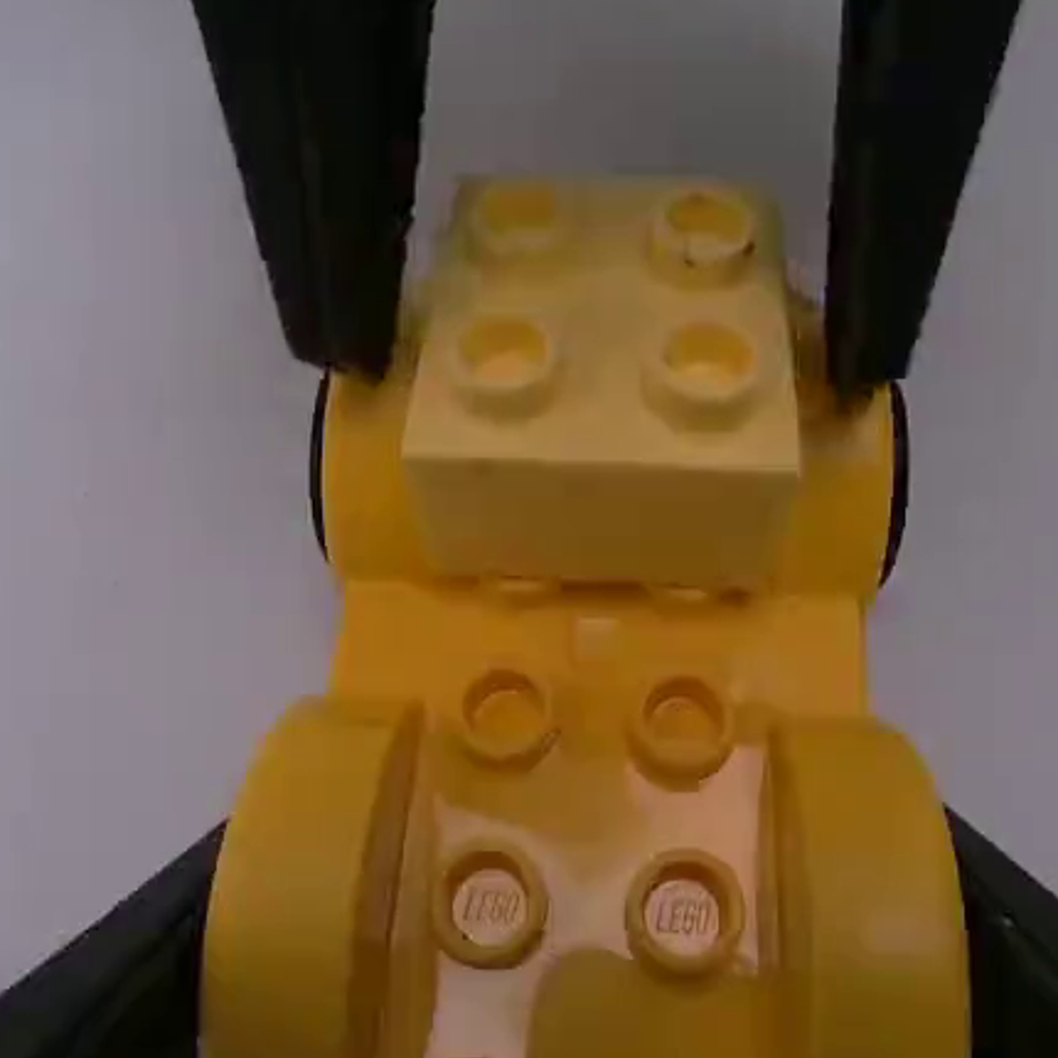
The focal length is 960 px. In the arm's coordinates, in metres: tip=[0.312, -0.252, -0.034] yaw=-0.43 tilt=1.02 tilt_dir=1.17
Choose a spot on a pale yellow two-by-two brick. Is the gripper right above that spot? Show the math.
Pale yellow two-by-two brick: at (604, 500)
Spot straight below the gripper: (587, 854)
Error right in the picture ≈ 0.003 m
Error up in the picture ≈ 0.024 m
Picture right, in the arm's axes = (cos(yaw), sin(yaw)) = (cos(-0.43), sin(-0.43)) = (0.909, -0.417)
Picture up, in the arm's axes = (-sin(yaw), cos(yaw)) = (0.417, 0.909)
Move = error right × picture right + error up × picture up = 0.003 × (0.909, -0.417) + 0.024 × (0.417, 0.909) = (0.013, 0.021) m
Goal = tip + move = (0.312, -0.252) + (0.013, 0.021) = (0.325, -0.231) m
Distance to move = √(0.013² + 0.021²) = 0.025 m
Lined up (within 0.02 m)? 0.025 ≥ 0.02, so no
